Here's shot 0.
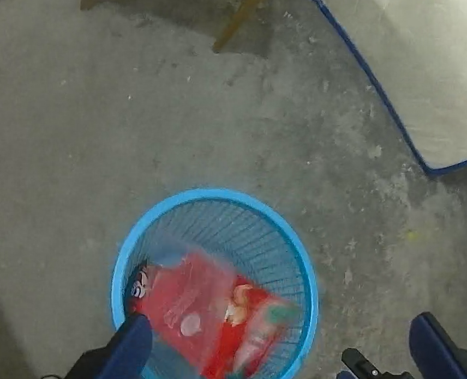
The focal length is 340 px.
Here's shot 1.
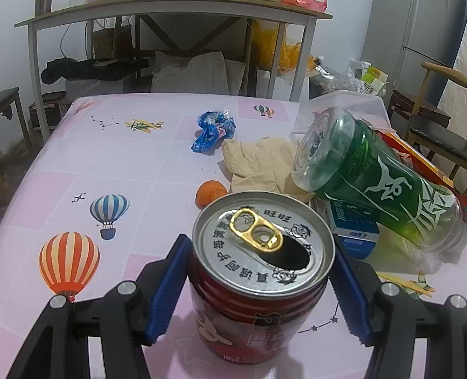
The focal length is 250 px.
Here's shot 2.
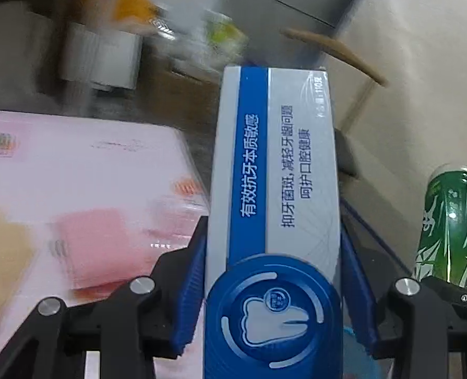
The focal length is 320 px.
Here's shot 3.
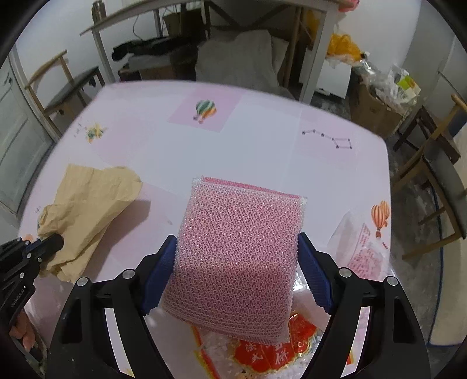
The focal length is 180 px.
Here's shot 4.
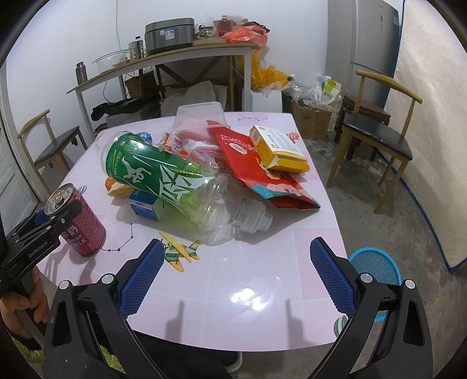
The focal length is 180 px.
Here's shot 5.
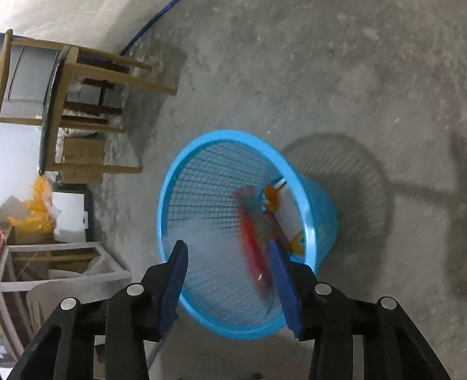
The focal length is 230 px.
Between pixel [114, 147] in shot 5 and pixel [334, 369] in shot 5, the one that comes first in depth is pixel [334, 369] in shot 5.
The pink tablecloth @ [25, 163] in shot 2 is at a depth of 39 cm.
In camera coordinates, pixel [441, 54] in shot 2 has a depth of 120 cm.
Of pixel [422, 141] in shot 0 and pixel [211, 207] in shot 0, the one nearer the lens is pixel [211, 207] in shot 0.
